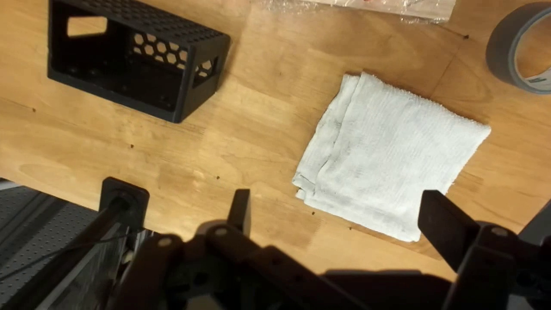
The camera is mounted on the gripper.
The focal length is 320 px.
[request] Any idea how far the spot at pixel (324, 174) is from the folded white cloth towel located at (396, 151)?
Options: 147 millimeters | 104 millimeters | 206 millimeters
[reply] 104 millimeters
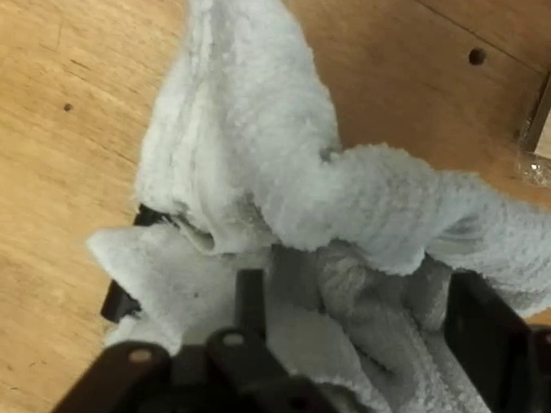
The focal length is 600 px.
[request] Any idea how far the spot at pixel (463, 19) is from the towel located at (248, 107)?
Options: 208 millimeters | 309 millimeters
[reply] 208 millimeters
